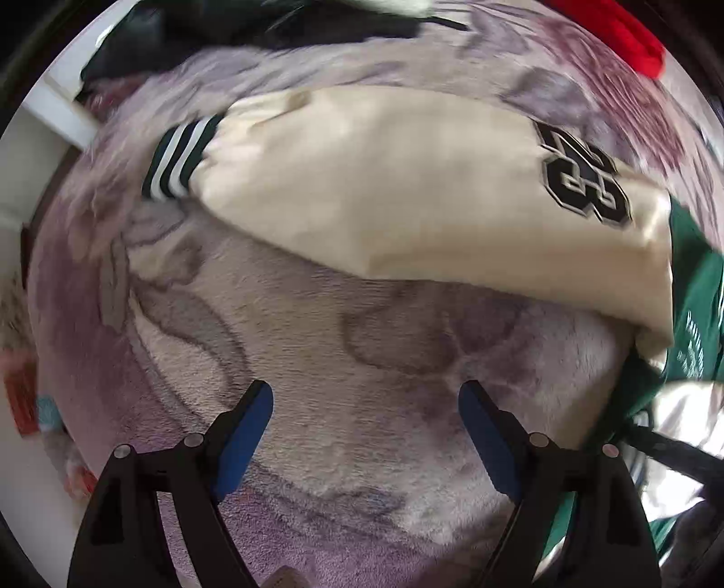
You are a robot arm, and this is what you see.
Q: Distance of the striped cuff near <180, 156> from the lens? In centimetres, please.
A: Roughly 16.7 centimetres from the viewpoint.
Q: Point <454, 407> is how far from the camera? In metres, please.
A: Somewhere near 0.142 metres.
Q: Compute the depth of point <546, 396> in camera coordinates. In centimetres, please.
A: I'd say 14.0 centimetres.
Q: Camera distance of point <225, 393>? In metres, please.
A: The camera is 0.147 metres from point <225, 393>.
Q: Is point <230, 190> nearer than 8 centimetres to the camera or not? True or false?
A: false
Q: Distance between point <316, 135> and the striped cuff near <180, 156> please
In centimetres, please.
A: It comes to 11.9 centimetres.
